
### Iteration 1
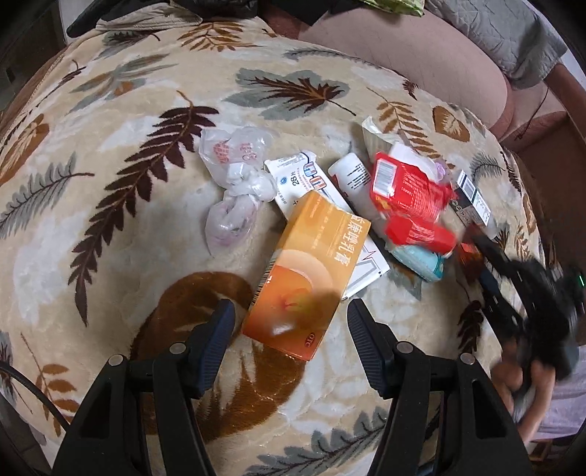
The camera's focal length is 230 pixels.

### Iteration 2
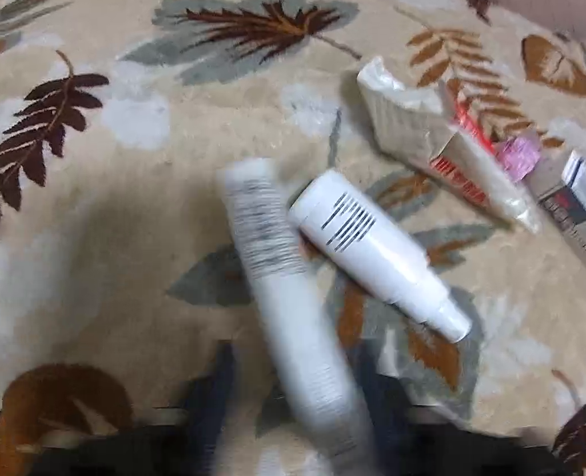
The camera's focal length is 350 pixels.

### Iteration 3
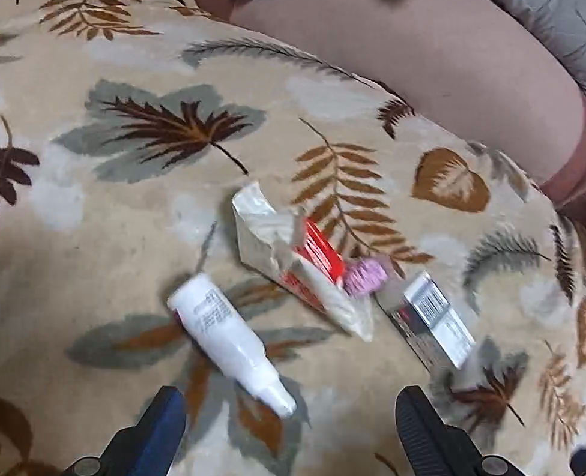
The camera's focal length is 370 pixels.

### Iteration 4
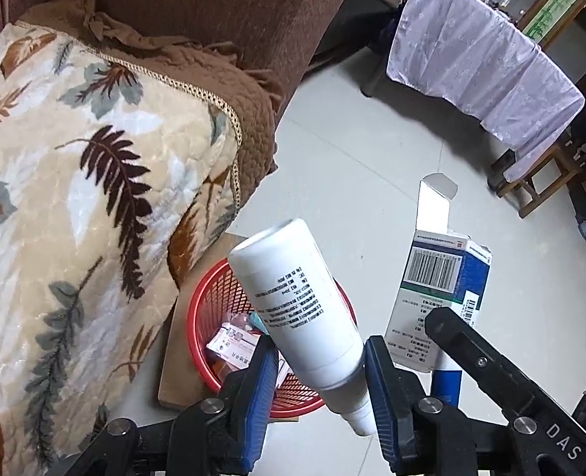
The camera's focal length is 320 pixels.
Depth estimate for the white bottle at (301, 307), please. 3.8in.
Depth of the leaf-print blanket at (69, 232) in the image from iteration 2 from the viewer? 5.6in.
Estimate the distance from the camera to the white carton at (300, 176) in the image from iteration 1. 6.8in.
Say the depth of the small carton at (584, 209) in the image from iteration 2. 6.5in.
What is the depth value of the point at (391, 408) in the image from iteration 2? 3.2in.
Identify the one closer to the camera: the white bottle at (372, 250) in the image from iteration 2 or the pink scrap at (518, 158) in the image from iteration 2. The white bottle.
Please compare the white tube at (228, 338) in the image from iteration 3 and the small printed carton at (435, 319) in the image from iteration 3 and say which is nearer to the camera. The white tube.
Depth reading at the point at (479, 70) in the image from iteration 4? 44.9in.
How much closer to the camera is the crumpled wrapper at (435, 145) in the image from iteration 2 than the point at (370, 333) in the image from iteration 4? 23.6in.
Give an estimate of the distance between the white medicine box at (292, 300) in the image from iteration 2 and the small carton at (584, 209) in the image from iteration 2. 7.7in.
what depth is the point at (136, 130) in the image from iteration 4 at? 11.8in.
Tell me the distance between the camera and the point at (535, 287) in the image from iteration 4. 46.4in.
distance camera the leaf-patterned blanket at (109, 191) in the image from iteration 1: 5.5in.
